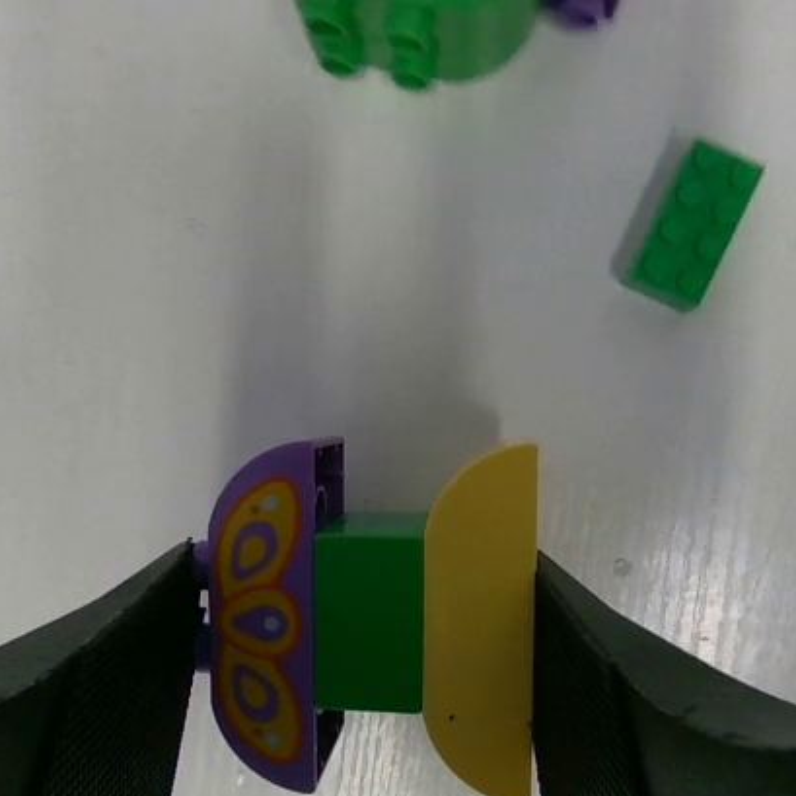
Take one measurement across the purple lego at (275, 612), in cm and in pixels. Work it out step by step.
Physical span: about 5.9 cm
Endpoints: (274, 781), (276, 448)
Span in the image = sqrt((276 - 274)^2 + (781 - 448)^2) = 333 px
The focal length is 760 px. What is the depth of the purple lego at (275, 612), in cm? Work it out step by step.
Depth = focal length * physical span / span in the image = 760 * 5.9 / 333 = 13.5 cm
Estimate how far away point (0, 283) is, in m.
0.17
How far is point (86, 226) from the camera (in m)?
0.17
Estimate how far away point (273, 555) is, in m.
0.13
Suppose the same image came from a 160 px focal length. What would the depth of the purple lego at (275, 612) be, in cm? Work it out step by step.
Depth = focal length * physical span / span in the image = 160 * 5.9 / 333 = 2.8 cm
